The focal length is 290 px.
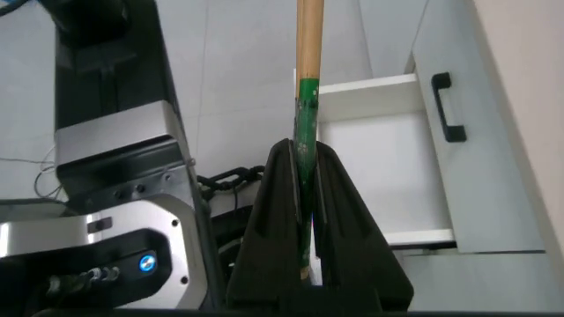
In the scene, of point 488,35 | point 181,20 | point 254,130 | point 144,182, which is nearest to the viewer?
point 488,35

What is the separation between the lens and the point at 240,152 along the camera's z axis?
1196mm

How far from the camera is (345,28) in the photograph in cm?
116.6

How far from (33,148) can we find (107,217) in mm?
1523

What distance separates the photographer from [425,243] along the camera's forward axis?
484 mm

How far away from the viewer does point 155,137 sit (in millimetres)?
329

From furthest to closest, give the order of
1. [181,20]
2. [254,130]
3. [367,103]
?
[181,20]
[254,130]
[367,103]

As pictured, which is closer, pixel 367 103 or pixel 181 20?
pixel 367 103

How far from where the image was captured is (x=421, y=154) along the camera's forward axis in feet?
2.089

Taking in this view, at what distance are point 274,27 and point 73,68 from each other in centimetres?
110.6

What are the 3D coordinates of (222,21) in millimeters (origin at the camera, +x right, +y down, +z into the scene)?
(-290, -679, 1431)

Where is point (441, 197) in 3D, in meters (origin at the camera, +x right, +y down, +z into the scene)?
(0.335, 0.085, 0.598)

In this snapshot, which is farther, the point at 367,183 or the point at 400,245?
the point at 367,183

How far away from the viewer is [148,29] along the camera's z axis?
1.277ft

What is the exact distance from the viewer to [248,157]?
1.182 metres

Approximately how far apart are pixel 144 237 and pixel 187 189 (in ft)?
0.219

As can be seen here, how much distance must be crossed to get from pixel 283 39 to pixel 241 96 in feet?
1.060

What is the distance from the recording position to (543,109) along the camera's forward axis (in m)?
0.227

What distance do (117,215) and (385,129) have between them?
0.574 meters

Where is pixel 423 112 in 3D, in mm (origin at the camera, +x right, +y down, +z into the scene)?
(331, -105, 665)

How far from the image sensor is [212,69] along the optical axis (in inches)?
53.61

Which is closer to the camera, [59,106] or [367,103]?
[59,106]

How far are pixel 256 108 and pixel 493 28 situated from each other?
1028 mm
